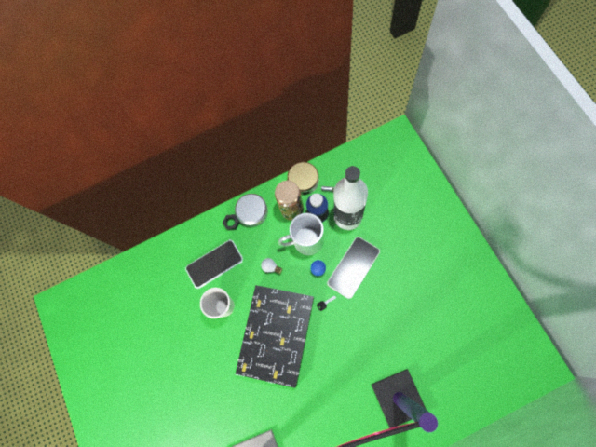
closer one? the bottle at pixel (318,206) / the spot at (509,101)
Reply in plain English. Answer: Checking the bottle at pixel (318,206) against the spot at (509,101), the one with less depth is the spot at (509,101).
Depth reading at the can at pixel (304,177)? (Unit: millimetres) Reply in plain English. Answer: The can at pixel (304,177) appears at a camera distance of 1164 millimetres.
Which sits further from the lens, the spot at (494,165) or the phone at pixel (353,267)? Reply in plain English. Answer: Between the phone at pixel (353,267) and the spot at (494,165), the more distant from the lens is the phone at pixel (353,267).
What's the z-distance of the spot at (284,209) from the camera? (Unit: millimetres) Reply in plain English. Answer: The depth of the spot at (284,209) is 1076 millimetres.
What's the distance from my viewpoint to the spot at (203,298)? (Unit: millimetres) Reply in plain English. Answer: From the viewpoint of this photo, the spot at (203,298) is 1040 millimetres away.
Need depth of the spot at (243,217) from the camera. (Unit: millimetres) Reply in plain English. Answer: From the viewpoint of this photo, the spot at (243,217) is 1148 millimetres away.
Distance from the spot at (222,271) to the bottle at pixel (318,206)? (Unit: millimetres) Reply in plain English. Answer: In the real scene, the bottle at pixel (318,206) and the spot at (222,271) are separated by 306 millimetres, point to point.
From where this photo was taken, how far away is the spot at (379,199)? (Unit: millimetres) Reply in plain English. Answer: Along the camera's viewing axis, the spot at (379,199) is 1167 millimetres out.
